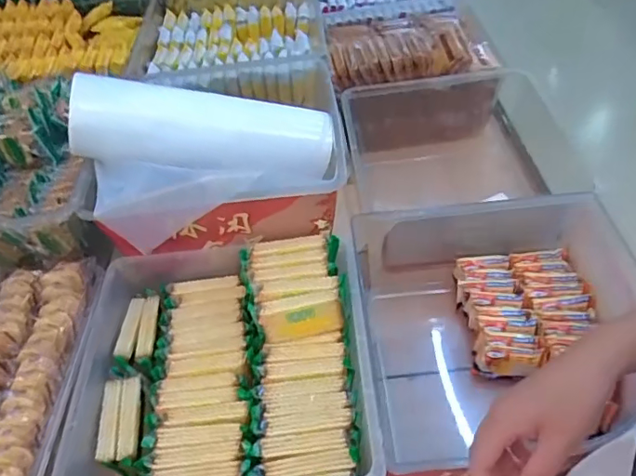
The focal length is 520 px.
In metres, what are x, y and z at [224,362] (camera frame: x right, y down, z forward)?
(-0.103, 0.136, 0.576)

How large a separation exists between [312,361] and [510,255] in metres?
0.322

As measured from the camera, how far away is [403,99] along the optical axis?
88.0 centimetres

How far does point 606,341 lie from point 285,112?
45.5 cm

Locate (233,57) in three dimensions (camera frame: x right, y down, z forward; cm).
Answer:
(-13.4, -28.8, 83.5)

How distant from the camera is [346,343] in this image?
1.913 ft

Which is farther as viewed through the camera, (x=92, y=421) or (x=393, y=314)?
(x=393, y=314)

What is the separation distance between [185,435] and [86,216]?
0.832 feet

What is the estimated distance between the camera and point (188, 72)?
0.782 metres

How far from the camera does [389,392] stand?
0.645 metres

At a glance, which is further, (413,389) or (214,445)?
(413,389)

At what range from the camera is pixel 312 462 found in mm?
501

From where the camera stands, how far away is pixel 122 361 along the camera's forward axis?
0.583 metres

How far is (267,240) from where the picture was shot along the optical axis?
25.00 inches

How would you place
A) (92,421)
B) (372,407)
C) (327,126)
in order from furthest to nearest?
(327,126)
(92,421)
(372,407)

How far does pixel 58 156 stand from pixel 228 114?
0.249 m

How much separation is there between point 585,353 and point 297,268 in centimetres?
31.1

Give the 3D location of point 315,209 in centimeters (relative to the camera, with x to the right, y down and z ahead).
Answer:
(-0.3, -3.2, 59.9)

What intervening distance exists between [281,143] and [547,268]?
1.269 ft

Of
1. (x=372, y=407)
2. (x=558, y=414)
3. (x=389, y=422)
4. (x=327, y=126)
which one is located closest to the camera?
(x=558, y=414)

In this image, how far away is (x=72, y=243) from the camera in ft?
2.013

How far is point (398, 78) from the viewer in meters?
0.853

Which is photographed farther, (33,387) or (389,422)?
(389,422)
